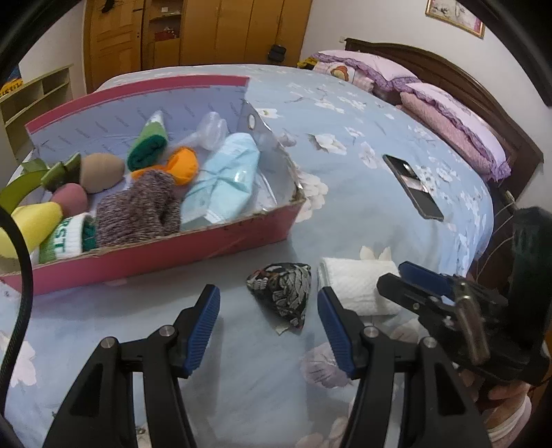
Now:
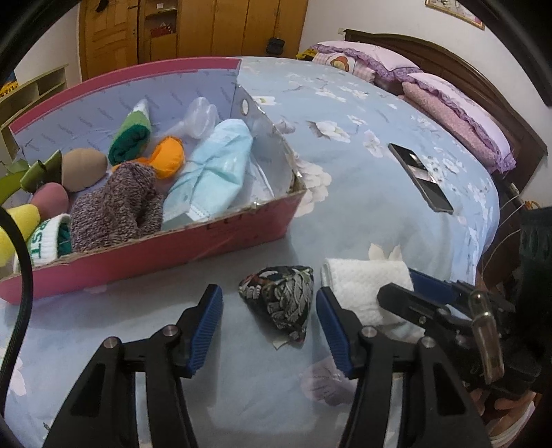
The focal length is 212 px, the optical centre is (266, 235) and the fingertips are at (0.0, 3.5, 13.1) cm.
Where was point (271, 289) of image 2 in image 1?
[277, 279]
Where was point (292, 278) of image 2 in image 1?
[293, 271]
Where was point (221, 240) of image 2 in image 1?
[234, 240]
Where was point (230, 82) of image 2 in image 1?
[239, 98]
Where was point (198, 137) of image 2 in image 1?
[210, 149]
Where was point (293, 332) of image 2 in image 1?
[293, 318]
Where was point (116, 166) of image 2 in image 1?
[135, 171]
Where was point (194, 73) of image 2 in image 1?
[207, 88]
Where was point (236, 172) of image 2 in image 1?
[246, 182]
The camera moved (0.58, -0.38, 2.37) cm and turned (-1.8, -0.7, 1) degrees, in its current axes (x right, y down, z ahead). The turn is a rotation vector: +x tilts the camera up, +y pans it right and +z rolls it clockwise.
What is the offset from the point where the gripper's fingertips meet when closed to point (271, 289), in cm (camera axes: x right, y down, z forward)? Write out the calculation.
In image 1: (277, 279)
Lens distortion: small
Corrected for the turn = (277, 279) rotated by (1.8, 0.7, -1) degrees = (280, 272)
Parallax in y = 272 - 289 = -17 px
Pixels from centre = 272 - 235 = 37 px
Depth = (focal length * move down - pixels from centre * move ahead) / parallax = (212 * (-0.38) - 37 * 2.37) / (-17) = (-80.56 - 87.69) / (-17) = -168.25 / (-17) = 9.9 cm
Right of the camera = (x - centre x) * depth / focal length = (271 - 266) * 9.9 / 212 = 0.2 cm
Down from the camera = (y - centre y) * depth / focal length = (289 - 235) * 9.9 / 212 = 2.5 cm
From the fingertips = (right, down, depth) - fingertips = (0.2, 2.5, 9.9) - (0.0, 3.5, 13.1) = (0.2, -1.0, -3.2) cm
Between the fingers? maybe
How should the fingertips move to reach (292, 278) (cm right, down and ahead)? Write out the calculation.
In image 1: (293, 271)
Lens distortion: small
Corrected for the turn = (293, 271) rotated by (1.8, 0.7, -1) degrees = (296, 264)
Parallax in y = 264 - 278 = -14 px
Pixels from centre = 264 - 235 = 29 px
Depth = (focal length * move down - pixels from centre * move ahead) / parallax = (212 * (-0.38) - 29 * 2.37) / (-14) = (-80.56 - 68.73) / (-14) = -149.29 / (-14) = 10.7 cm
Right of the camera = (x - centre x) * depth / focal length = (292 - 266) * 10.7 / 212 = 1.3 cm
Down from the camera = (y - centre y) * depth / focal length = (278 - 235) * 10.7 / 212 = 2.2 cm
From the fingertips = (right, down, depth) - fingertips = (1.3, 2.2, 10.7) - (0.0, 3.5, 13.1) = (1.3, -1.3, -2.4) cm
Between the fingers? no
